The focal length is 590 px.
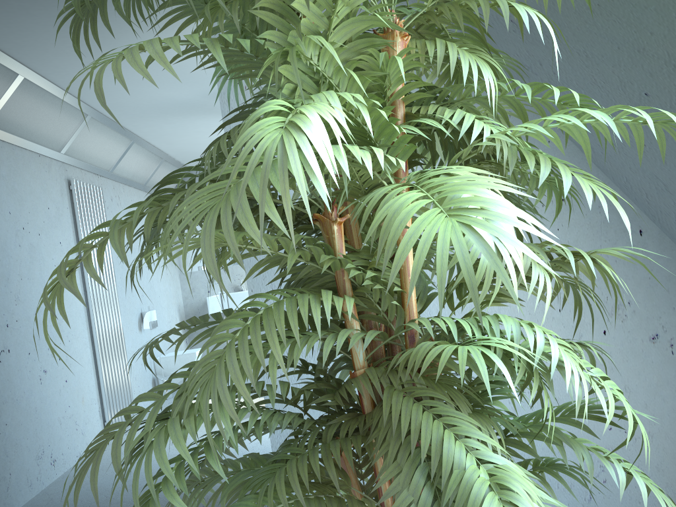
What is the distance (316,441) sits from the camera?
915 mm

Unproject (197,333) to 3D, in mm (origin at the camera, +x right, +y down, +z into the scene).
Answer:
(-492, 279, 2053)

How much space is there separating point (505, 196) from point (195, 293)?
1344mm

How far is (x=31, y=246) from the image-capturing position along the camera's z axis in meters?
2.05

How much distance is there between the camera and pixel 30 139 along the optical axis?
2054 millimetres

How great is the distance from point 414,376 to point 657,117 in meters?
0.51

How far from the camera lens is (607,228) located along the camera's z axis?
6.72 ft

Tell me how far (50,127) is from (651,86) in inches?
74.5

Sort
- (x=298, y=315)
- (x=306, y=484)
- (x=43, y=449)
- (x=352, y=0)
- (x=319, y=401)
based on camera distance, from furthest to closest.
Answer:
(x=43, y=449) → (x=298, y=315) → (x=319, y=401) → (x=306, y=484) → (x=352, y=0)

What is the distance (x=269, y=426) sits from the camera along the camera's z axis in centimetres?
89

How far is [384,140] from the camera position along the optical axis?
864mm

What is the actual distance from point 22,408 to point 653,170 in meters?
2.23

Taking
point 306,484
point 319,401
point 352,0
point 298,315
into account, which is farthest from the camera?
point 298,315

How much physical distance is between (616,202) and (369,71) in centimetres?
39

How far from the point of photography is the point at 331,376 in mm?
1057

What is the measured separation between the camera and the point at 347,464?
3.36 ft

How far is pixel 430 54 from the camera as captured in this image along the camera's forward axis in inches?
35.5

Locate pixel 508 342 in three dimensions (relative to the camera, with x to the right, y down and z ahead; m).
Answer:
(0.22, 0.11, 0.75)

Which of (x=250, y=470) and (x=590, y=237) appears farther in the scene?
(x=590, y=237)

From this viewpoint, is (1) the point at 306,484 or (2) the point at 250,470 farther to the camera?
(2) the point at 250,470

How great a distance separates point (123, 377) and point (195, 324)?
117 centimetres

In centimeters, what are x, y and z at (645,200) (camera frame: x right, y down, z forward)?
(103, -18, 197)

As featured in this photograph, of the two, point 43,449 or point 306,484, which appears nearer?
point 306,484
